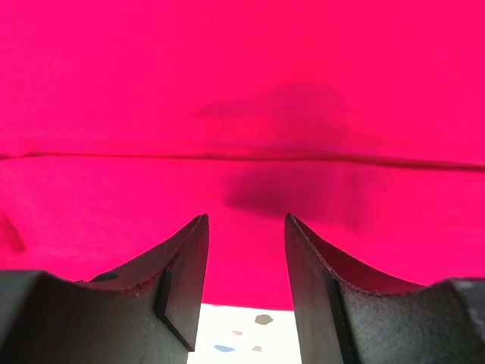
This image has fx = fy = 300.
axial distance tip to the red cloth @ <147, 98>: 0.036 m
the red cloth left-right relation to gripper: left
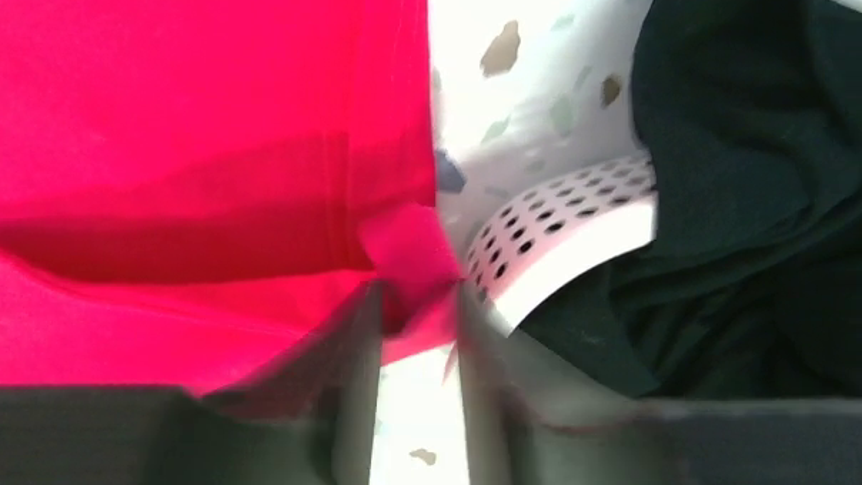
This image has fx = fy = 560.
axial distance tip to the cloth @ <742, 303>: 0.047 m
the cloth @ <742, 303> left-right relation to gripper: right
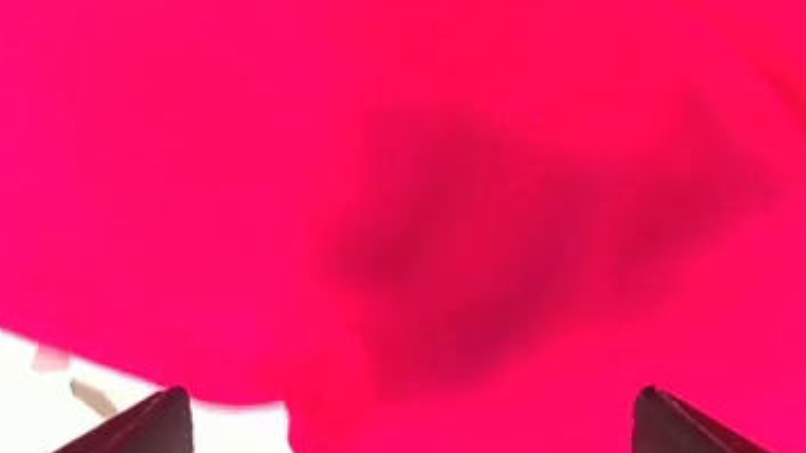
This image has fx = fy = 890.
axial distance tip to the red cloth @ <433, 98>: 0.039 m
